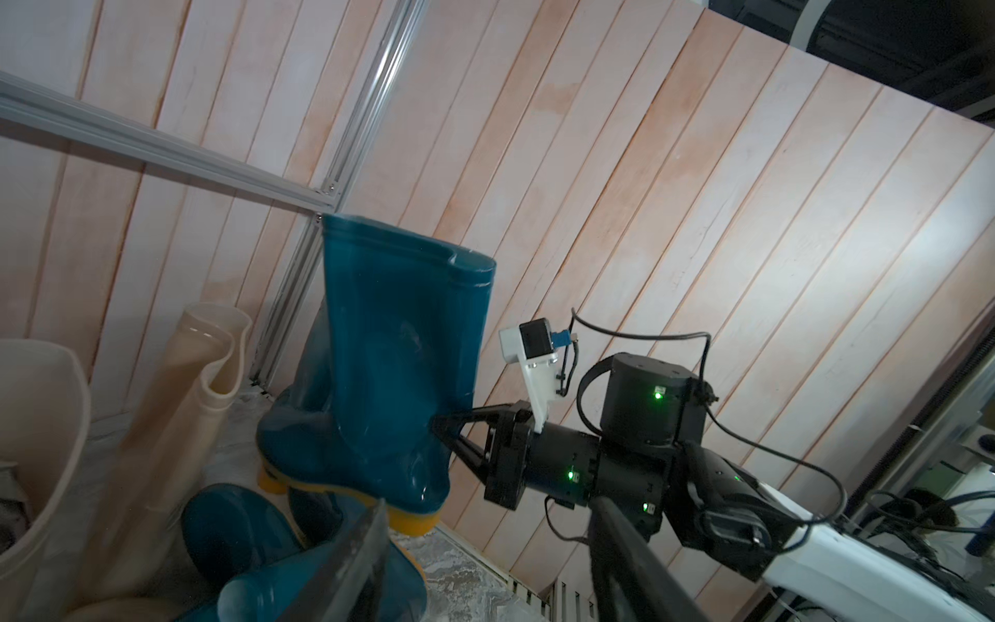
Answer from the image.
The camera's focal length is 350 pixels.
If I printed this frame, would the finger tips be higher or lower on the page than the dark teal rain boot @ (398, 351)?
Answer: lower
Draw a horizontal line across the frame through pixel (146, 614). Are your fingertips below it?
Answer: no
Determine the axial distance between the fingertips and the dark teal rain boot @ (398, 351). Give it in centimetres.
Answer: 20.4
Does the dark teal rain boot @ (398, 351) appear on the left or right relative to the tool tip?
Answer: left
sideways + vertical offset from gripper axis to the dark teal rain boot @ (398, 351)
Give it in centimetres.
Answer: 8.1 left; 7.8 down
